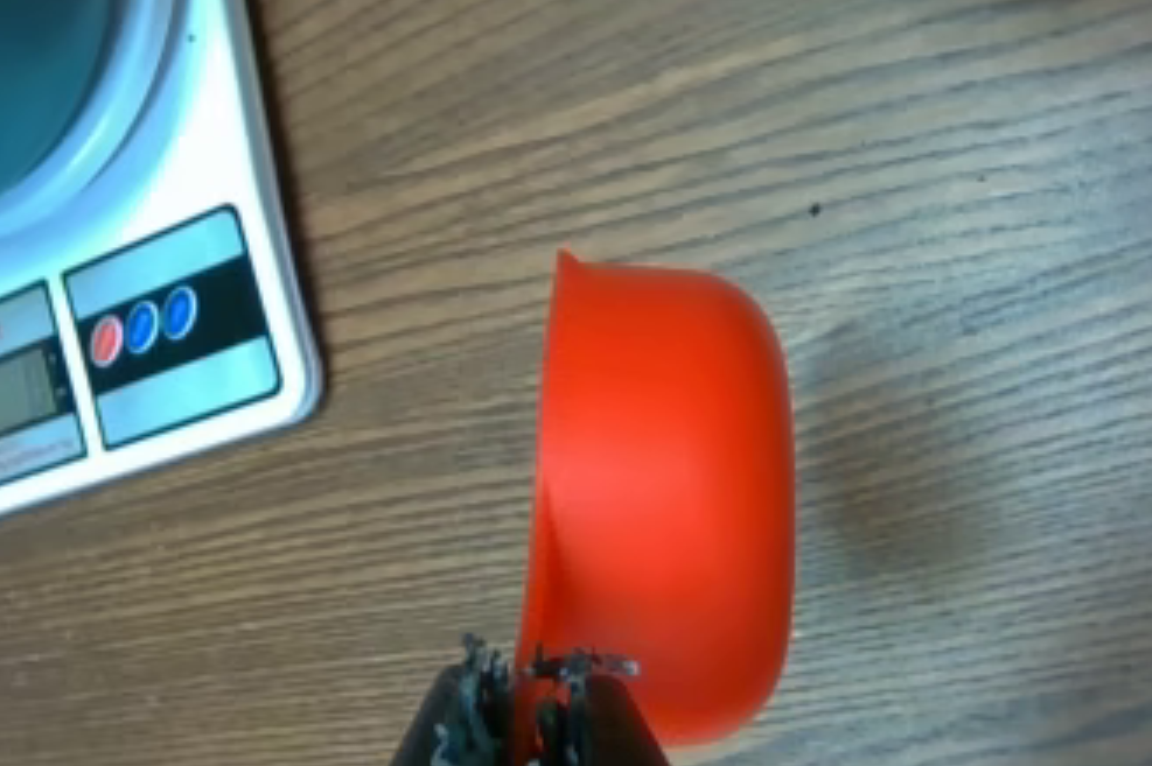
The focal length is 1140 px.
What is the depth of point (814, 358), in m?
0.27
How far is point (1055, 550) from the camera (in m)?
0.24
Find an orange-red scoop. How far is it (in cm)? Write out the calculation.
Position in the image: (660, 585)
Edges: (535, 492), (794, 514)
Apparent size = sqrt((794 - 535)^2 + (514 - 492)^2) = 260 px
Real size: about 3.1 cm
Distance from the camera = focal length * real size / apparent size = 1140 * 3.1 / 260 = 13.6 cm
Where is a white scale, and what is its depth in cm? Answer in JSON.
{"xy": [99, 337], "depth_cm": 33.4}
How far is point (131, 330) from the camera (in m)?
0.33
